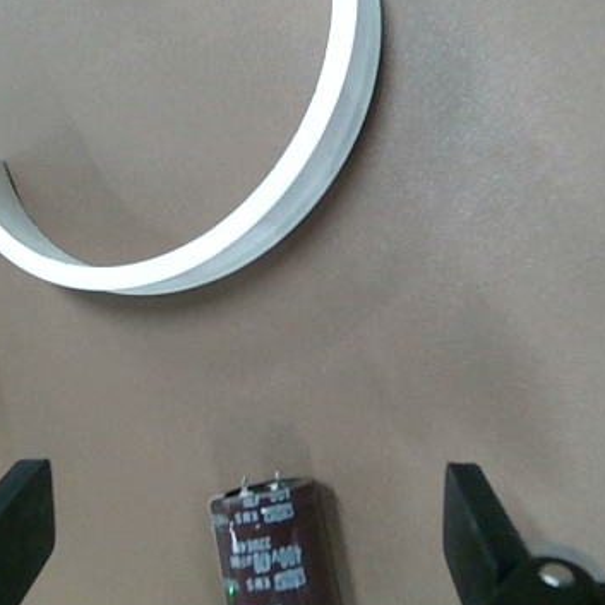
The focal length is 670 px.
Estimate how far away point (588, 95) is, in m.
0.180
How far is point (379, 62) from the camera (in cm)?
20.4
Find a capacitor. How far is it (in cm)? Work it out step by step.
Position in the image: (281, 599)
Opposite edges: (223, 576), (331, 558)
Apparent size = sqrt((331 - 223)^2 + (576 - 558)^2) = 109 px
True size: about 2.8 cm
Depth = focal length * true size / apparent size = 670 * 2.8 / 109 = 17.2 cm
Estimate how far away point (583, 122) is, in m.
0.179
